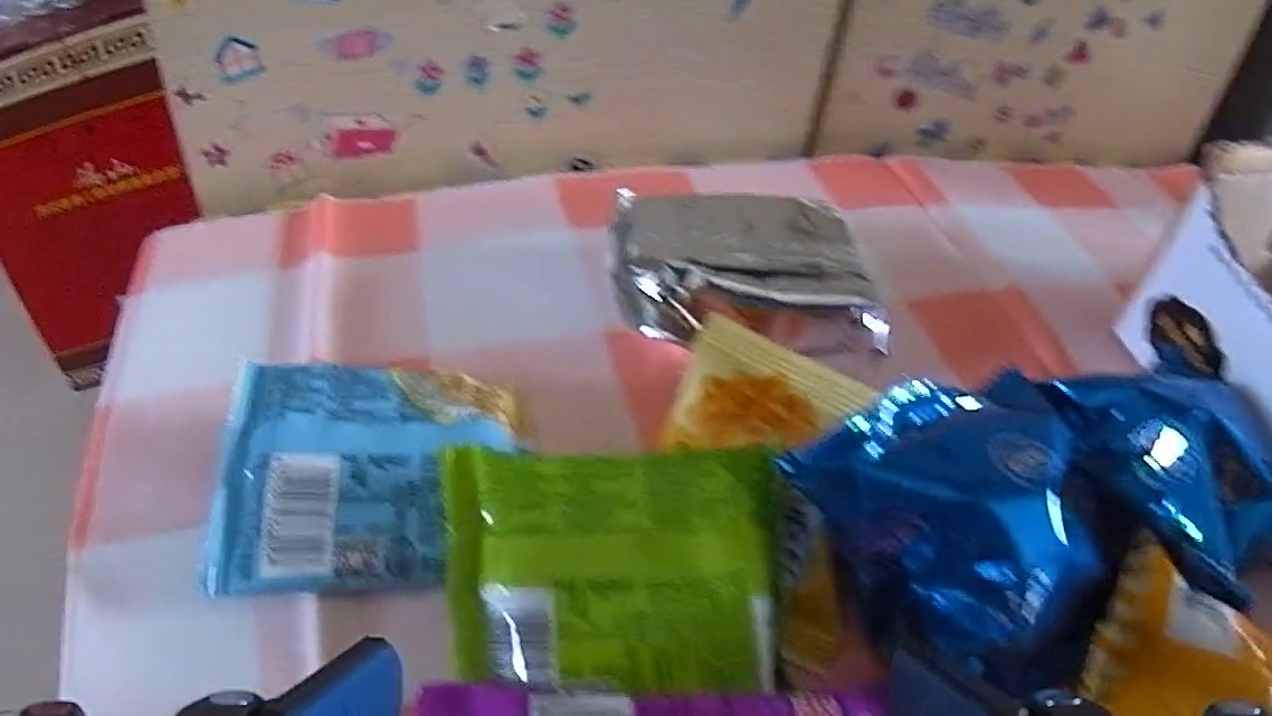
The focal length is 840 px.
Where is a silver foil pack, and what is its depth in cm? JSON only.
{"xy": [777, 265], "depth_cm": 25.0}
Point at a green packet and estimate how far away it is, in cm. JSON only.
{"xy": [628, 573], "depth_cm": 18.6}
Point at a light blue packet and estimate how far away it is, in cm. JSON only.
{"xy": [330, 452], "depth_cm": 20.2}
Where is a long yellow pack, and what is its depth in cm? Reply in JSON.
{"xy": [746, 392], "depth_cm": 22.9}
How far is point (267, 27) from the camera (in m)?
0.246
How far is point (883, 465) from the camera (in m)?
0.175
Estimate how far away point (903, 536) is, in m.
0.175
